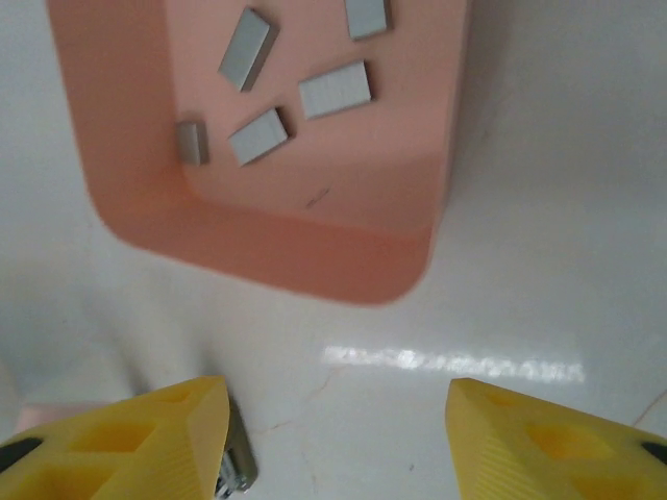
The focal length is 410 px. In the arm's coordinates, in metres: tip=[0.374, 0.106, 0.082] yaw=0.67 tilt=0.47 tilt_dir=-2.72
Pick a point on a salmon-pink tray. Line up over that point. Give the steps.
Salmon-pink tray: pixel (314, 261)
Spot straight below the gripper: (418, 283)
Gap right in the image ≈ -0.028 m
Gap up in the image ≈ 0.012 m
Image right, in the arm's axes = (cos(yaw), sin(yaw)) = (cos(0.67), sin(0.67)) = (0.784, 0.621)
Image up, in the arm's axes = (-sin(yaw), cos(yaw)) = (-0.621, 0.784)
Move = gap right × image right + gap up × image up = -0.028 × (0.784, 0.621) + 0.012 × (-0.621, 0.784) = (-0.029, -0.008) m
Goal = tip + move = (0.374, 0.106) + (-0.029, -0.008) = (0.345, 0.098) m
Length of the move = √((-0.029)² + (-0.008)²) = 0.030 m
Lined up before moving (within 0.02 m)? 0.030 ≥ 0.02, so no
